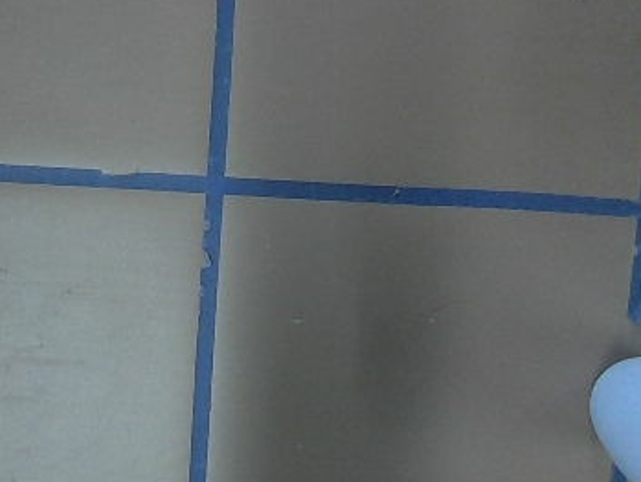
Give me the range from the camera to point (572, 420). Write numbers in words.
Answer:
Fifty centimetres.
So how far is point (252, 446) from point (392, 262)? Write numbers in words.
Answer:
Thirteen centimetres.
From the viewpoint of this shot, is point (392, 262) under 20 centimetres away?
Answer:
No.
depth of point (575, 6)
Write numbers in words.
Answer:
Forty-nine centimetres.
